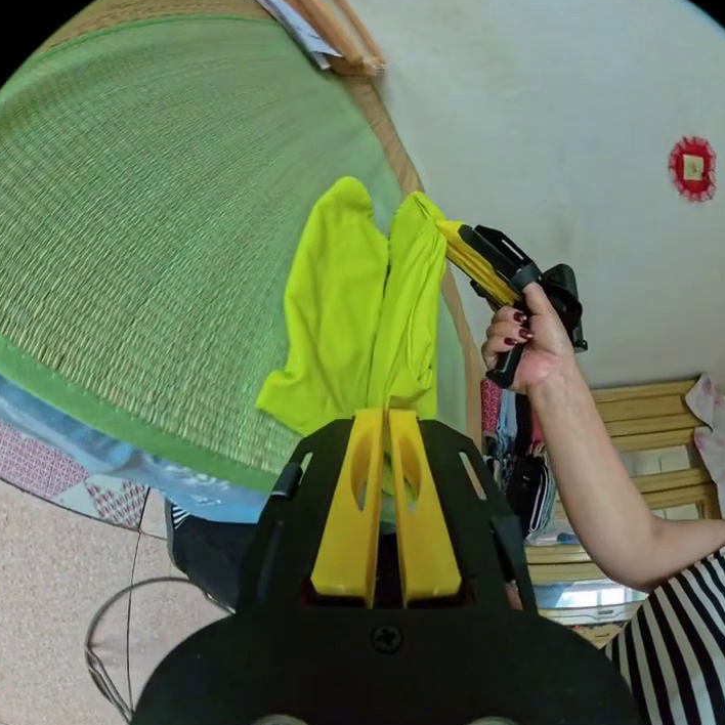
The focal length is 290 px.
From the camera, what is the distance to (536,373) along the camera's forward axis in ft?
0.886

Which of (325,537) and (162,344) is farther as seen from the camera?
(162,344)

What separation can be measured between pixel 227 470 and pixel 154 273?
0.406 feet

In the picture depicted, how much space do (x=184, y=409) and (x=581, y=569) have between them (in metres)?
1.939

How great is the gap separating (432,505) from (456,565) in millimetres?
20

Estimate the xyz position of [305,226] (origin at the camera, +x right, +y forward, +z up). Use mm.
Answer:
(-62, 297, 147)

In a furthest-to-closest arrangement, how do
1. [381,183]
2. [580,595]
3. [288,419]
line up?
[580,595] > [381,183] > [288,419]

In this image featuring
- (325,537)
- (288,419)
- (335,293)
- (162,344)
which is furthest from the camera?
(335,293)

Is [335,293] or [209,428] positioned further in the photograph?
[335,293]

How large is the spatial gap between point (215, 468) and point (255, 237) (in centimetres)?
18.2

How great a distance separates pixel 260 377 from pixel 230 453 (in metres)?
0.060

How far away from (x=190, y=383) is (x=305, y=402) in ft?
0.265

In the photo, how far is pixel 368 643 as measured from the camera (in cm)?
3.6

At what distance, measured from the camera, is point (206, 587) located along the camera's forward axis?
1.019ft

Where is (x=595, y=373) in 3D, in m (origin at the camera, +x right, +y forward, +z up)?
(1.447, 1.442, 0.002)

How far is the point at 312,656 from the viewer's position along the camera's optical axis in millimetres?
34

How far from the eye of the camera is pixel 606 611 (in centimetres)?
81.4

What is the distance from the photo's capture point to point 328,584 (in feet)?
0.173

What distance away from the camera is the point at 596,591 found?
3.034 feet

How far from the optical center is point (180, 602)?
0.452m

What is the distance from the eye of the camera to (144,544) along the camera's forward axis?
451 millimetres

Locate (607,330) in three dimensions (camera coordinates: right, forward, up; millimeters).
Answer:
(1256, 1169, 234)

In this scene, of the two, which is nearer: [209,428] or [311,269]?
[209,428]
